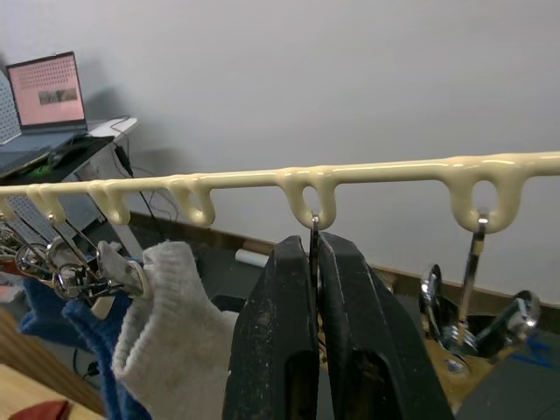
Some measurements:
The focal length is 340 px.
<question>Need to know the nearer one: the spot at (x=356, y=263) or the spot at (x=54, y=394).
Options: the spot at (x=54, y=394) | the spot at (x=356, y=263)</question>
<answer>the spot at (x=356, y=263)</answer>
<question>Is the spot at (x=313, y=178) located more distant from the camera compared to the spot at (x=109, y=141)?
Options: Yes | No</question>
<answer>No</answer>
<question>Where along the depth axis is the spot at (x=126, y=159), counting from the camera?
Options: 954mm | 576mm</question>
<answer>954mm</answer>
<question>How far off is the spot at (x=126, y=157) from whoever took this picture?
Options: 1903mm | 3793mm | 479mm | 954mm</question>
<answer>954mm</answer>
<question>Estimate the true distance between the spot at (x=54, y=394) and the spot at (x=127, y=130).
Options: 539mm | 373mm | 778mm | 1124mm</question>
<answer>778mm</answer>
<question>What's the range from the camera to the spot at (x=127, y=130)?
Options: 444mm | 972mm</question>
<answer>972mm</answer>
